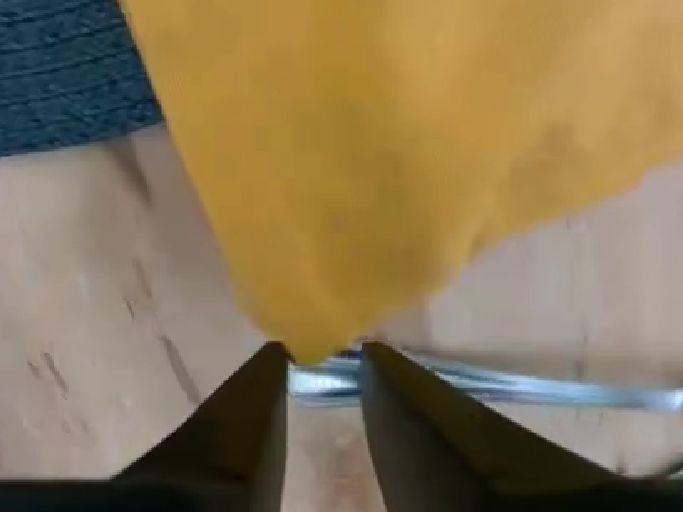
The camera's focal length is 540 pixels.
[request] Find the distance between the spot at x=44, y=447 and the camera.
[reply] 131mm
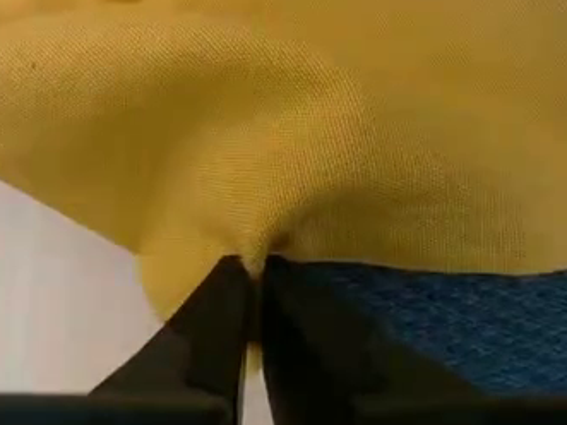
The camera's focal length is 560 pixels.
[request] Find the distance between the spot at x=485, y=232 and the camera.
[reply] 115mm
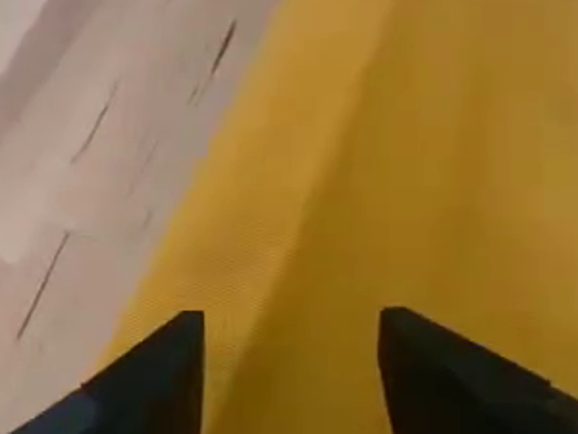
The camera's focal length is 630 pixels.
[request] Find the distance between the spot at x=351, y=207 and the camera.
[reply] 162mm
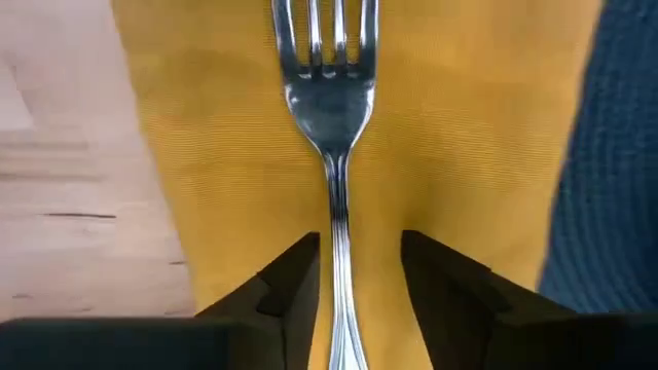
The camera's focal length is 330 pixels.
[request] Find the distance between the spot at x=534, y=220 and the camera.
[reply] 112mm
